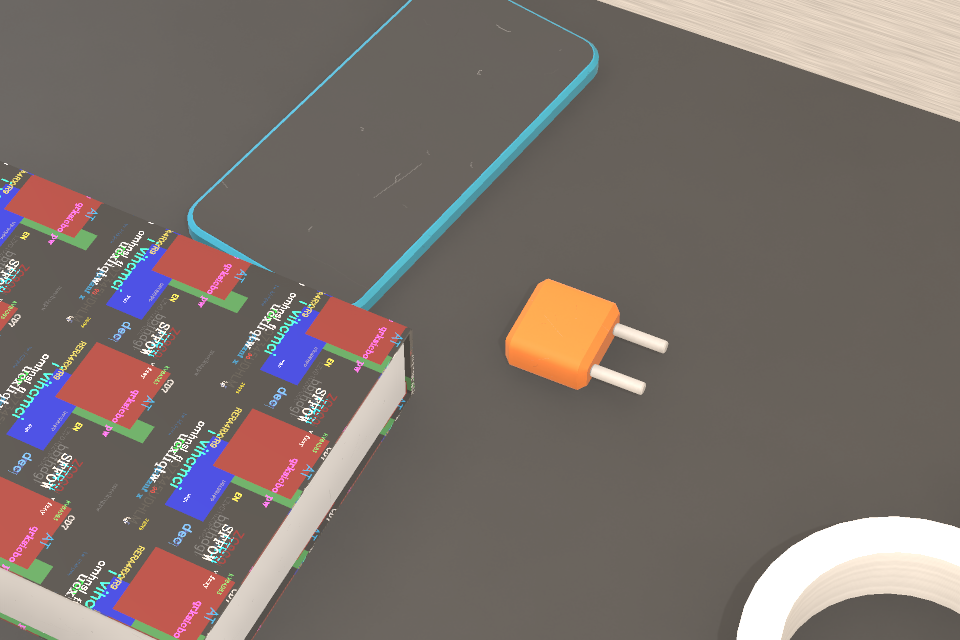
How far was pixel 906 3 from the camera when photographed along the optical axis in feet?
3.819

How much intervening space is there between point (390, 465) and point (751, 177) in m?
0.177

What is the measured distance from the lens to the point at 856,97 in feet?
3.019

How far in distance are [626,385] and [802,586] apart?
101mm

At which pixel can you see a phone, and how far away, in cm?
[395,145], 89.5 cm

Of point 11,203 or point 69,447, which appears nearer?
point 69,447

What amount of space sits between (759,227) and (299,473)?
0.666ft

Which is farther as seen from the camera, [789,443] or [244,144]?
[244,144]

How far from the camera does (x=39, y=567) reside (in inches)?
29.71

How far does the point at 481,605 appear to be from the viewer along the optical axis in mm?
787

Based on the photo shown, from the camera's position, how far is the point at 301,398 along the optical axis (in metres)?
0.793

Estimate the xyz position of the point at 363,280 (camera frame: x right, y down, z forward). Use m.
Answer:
(-0.040, -0.013, 0.857)

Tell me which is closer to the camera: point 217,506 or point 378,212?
point 217,506

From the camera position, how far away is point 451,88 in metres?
0.912

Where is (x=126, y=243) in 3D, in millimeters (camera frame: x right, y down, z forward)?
(-117, -25, 832)

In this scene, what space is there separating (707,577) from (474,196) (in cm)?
17.1

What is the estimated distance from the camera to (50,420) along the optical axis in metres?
0.788

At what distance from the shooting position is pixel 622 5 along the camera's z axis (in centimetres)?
125.0
